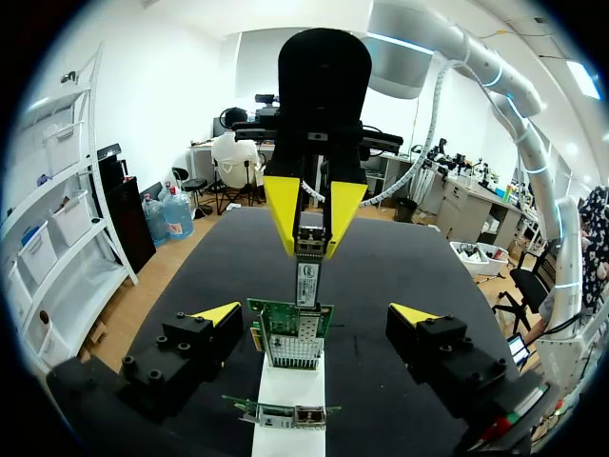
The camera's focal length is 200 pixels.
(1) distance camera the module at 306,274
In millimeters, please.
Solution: 117 millimeters
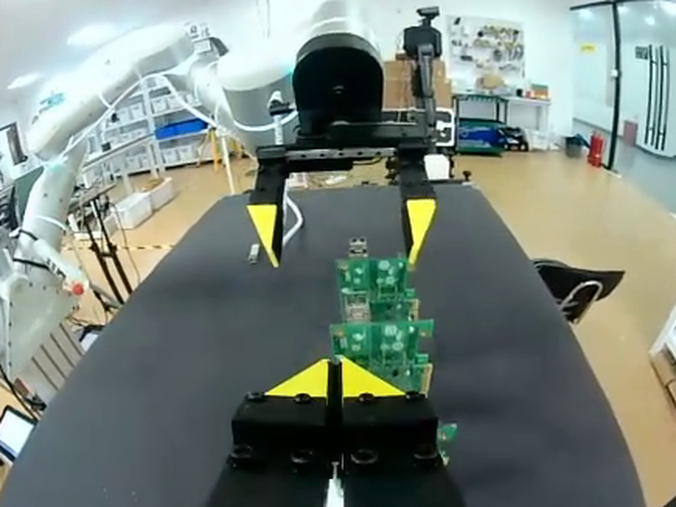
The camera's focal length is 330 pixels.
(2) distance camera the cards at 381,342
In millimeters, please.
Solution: 203 millimeters
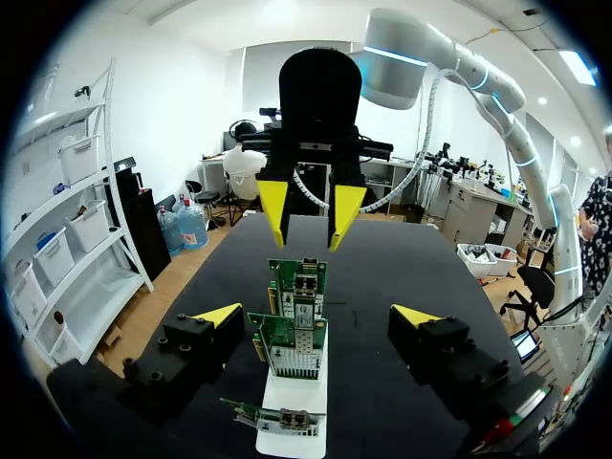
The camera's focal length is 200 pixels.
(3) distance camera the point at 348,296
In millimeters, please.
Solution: 367 millimeters
